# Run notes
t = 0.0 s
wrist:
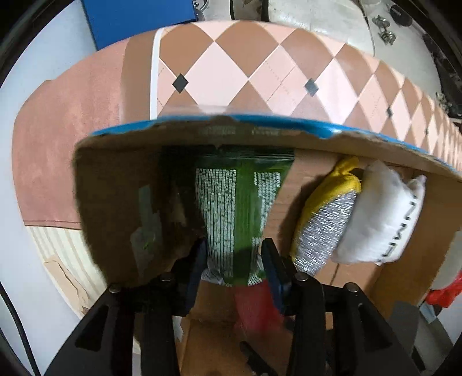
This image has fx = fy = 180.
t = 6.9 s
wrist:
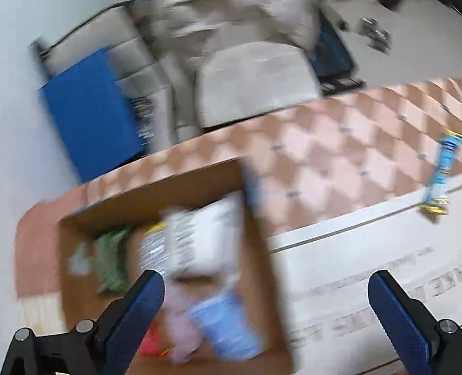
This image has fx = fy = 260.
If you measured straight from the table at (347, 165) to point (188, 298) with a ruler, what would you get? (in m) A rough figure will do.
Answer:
0.32 m
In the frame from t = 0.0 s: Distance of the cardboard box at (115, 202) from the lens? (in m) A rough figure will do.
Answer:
0.08 m
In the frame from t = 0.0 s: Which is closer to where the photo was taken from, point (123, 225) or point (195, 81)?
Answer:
point (123, 225)
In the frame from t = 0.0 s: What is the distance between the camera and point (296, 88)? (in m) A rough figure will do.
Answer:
0.13 m
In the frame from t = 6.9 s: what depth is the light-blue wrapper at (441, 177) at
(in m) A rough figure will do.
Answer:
0.31 m
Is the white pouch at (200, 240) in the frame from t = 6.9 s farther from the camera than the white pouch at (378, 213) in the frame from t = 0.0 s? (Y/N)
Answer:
Y
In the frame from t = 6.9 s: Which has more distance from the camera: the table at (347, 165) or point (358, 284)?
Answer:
the table at (347, 165)
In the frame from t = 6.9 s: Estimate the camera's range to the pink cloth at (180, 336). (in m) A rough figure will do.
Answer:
0.31 m
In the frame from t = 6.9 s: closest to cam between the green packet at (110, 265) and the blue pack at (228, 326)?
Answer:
the blue pack
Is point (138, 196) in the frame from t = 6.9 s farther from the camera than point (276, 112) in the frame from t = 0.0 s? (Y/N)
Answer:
Y
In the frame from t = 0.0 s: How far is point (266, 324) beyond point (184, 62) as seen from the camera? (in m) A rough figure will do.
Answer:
0.04 m
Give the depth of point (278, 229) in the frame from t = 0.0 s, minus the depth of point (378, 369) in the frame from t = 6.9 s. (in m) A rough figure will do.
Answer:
-0.10 m
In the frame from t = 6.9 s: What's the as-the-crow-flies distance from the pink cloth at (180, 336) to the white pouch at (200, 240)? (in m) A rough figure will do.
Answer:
0.14 m
